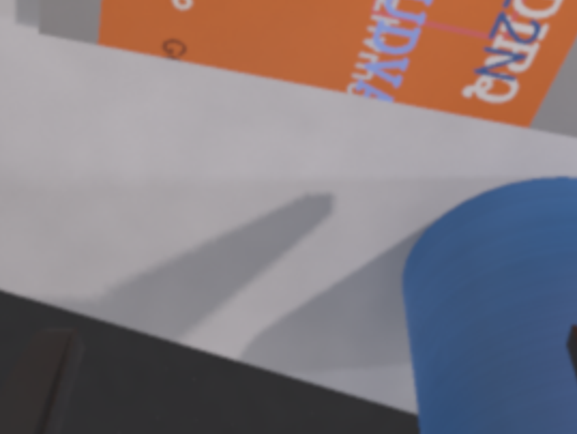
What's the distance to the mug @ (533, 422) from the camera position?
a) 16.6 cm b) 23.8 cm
a
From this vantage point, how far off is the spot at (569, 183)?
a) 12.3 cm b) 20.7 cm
b
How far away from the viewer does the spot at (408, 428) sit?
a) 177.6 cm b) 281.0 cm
a
